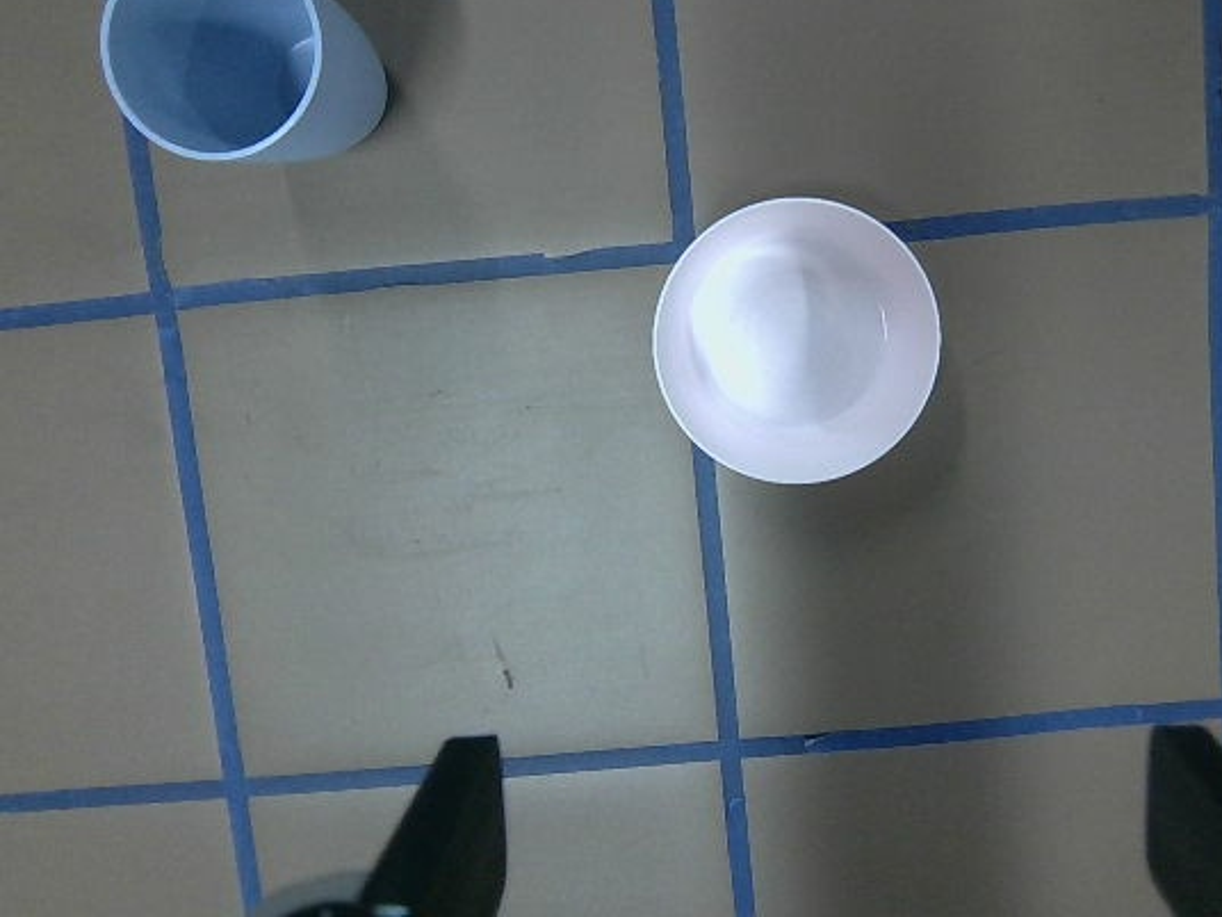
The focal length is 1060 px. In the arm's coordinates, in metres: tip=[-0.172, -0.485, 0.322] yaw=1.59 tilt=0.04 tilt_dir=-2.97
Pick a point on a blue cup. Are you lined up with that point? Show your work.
Blue cup: pixel (231, 60)
Where the gripper would land: (773, 450)
Gap right in the picture ≈ -0.228 m
Gap up in the picture ≈ 0.171 m
Picture right, in the arm's axes = (cos(yaw), sin(yaw)) = (cos(1.59), sin(1.59)) = (-0.019, 1.000)
Picture up, in the arm's axes = (-sin(yaw), cos(yaw)) = (-1.000, -0.019)
Move = gap right * picture right + gap up * picture up = -0.228 * (-0.019, 1.000) + 0.171 * (-1.000, -0.019) = (-0.167, -0.231) m
Target = tip + move = (-0.172, -0.485) + (-0.167, -0.231) = (-0.339, -0.716) m
Distance to move = sqrt((-0.167)^2 + (-0.231)^2) = 0.285 m
Lined up (within 0.02 m)? 0.285 >= 0.02, so no
